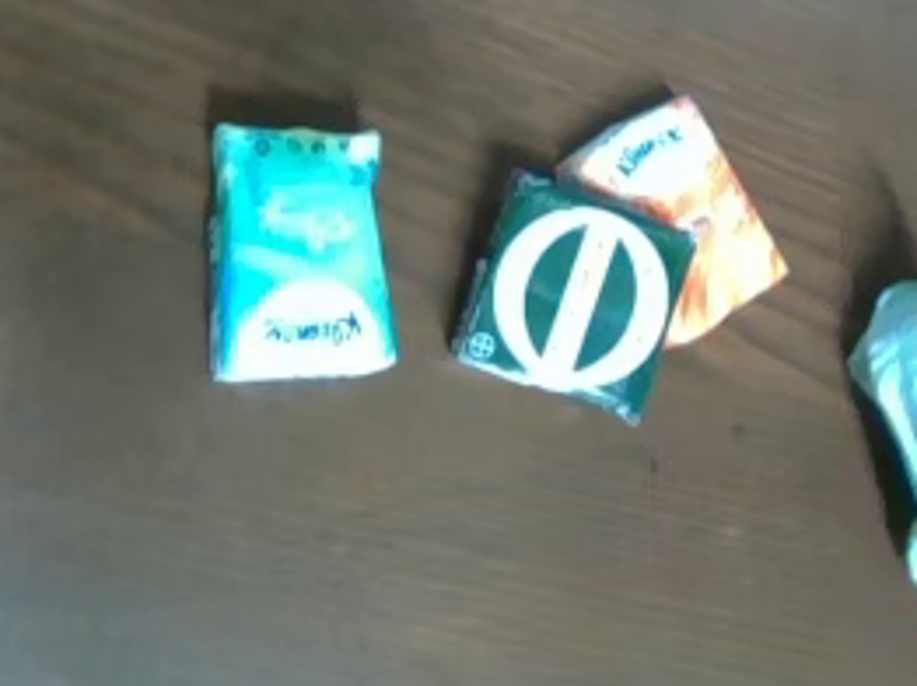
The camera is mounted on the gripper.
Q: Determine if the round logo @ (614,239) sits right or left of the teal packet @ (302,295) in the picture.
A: right
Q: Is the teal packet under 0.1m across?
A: Yes
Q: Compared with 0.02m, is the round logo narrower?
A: No
